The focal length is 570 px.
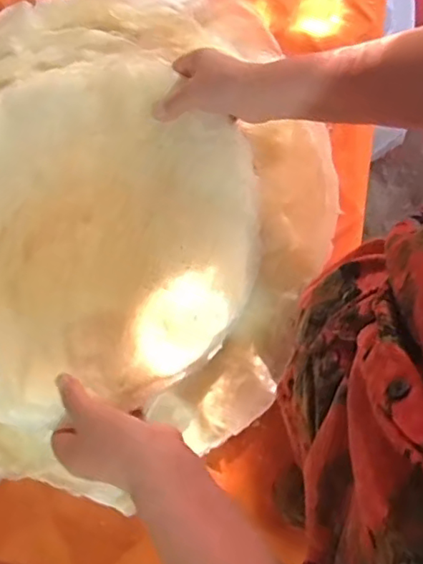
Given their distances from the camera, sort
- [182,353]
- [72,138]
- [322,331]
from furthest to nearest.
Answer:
[72,138]
[182,353]
[322,331]

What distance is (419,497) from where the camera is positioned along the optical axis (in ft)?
0.846

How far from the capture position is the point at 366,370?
1.025 feet

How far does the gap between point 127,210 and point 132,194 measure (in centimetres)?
1.8

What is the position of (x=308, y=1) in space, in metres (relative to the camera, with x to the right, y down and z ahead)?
(0.129, -0.372, 0.728)

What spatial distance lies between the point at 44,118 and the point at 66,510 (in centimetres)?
39.7

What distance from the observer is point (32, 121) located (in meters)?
0.602

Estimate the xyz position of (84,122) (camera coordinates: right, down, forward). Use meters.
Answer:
(-0.136, -0.170, 0.596)

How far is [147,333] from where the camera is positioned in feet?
1.765

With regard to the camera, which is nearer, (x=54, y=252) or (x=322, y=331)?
(x=322, y=331)

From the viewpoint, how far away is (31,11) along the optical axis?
679mm

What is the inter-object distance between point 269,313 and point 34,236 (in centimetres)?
25.1

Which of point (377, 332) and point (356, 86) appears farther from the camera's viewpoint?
point (356, 86)

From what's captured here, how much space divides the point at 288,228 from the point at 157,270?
0.468 ft

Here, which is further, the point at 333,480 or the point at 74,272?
the point at 74,272

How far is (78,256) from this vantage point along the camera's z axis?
568 mm

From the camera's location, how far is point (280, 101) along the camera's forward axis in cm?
50.2

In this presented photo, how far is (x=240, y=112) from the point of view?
1.762ft

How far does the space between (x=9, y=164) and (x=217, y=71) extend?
0.243m

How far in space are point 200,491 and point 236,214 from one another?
251 mm

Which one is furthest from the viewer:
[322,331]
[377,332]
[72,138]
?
[72,138]

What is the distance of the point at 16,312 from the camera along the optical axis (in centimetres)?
56.1

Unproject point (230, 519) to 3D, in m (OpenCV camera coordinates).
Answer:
(0.013, 0.168, 0.416)
